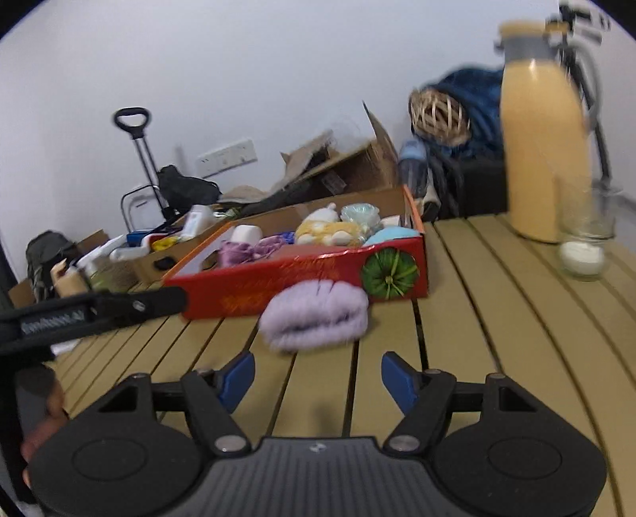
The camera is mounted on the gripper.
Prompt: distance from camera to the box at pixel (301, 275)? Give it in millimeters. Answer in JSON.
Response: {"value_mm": 305}

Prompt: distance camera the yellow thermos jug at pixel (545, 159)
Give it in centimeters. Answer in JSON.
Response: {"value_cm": 26.3}

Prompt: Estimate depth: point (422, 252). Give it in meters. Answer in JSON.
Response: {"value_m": 0.270}

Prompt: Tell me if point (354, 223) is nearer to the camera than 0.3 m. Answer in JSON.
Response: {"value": false}

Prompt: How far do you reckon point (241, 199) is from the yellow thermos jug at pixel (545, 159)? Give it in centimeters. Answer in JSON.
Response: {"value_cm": 62.0}

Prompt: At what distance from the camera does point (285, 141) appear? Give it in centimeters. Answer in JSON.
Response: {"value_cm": 97.6}

